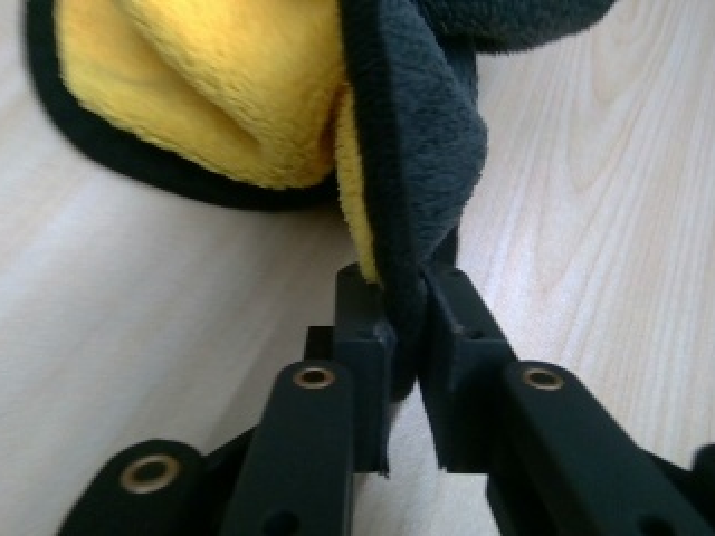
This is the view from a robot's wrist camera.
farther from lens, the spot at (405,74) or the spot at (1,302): the spot at (1,302)
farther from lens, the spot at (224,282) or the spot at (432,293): the spot at (224,282)
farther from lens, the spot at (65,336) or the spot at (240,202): the spot at (240,202)
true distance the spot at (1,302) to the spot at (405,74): 10.0 centimetres
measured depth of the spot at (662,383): 13.5 centimetres
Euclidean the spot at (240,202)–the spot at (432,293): 6.4 centimetres
